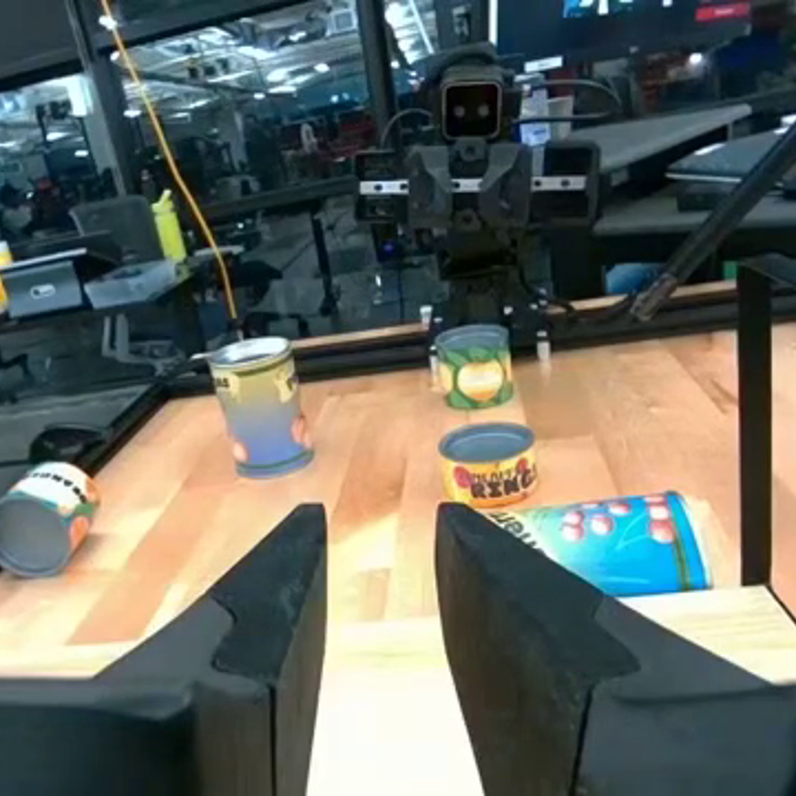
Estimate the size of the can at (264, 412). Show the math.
Actual size: about 11.3 cm
Opposite edges: (246, 340), (279, 473)
Size in the image = sqrt((279 - 246)^2 + (473 - 340)^2) = 137 px
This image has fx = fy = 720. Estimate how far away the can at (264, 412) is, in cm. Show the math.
Depth = focal length * actual size / size in the image = 720 * 11.3 / 137 = 59.4 cm
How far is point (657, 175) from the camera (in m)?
1.07
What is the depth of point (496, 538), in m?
0.09
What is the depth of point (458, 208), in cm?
55.6
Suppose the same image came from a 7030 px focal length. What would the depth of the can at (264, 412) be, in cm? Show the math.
Depth = focal length * actual size / size in the image = 7030 * 11.3 / 137 = 579.8 cm
